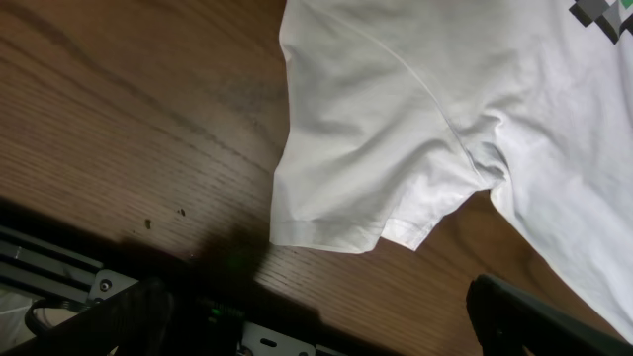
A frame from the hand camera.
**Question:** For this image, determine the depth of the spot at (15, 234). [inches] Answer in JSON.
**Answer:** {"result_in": 10.4}

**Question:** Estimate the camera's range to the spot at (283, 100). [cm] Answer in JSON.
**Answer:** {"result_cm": 25.1}

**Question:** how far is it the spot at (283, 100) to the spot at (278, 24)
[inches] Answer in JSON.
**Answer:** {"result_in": 2.1}

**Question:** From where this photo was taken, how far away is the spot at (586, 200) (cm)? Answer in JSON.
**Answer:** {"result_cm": 29.4}

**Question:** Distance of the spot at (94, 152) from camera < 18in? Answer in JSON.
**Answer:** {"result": true}

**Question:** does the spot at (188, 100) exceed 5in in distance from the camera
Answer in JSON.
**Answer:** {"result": true}

